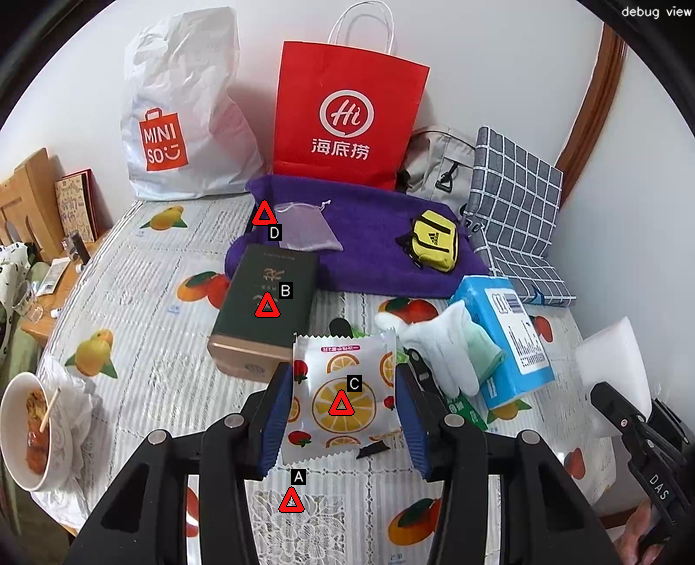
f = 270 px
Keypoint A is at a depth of 17.7 cm.
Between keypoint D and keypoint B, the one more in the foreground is keypoint B.
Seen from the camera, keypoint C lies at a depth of 11.2 cm.
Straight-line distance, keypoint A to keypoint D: 35.0 cm.
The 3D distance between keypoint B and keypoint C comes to 13.1 cm.
